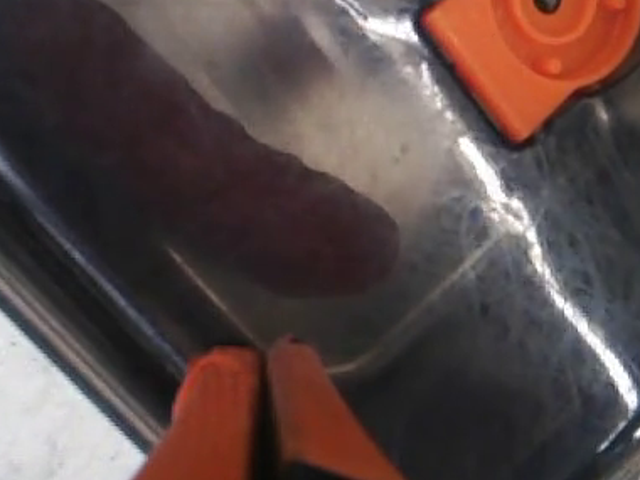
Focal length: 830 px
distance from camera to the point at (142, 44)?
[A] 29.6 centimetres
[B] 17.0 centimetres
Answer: B
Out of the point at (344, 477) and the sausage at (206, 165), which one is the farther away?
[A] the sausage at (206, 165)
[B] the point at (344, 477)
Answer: A
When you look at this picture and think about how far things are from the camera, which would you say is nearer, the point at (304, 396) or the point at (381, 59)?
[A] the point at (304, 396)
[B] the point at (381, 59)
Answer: A
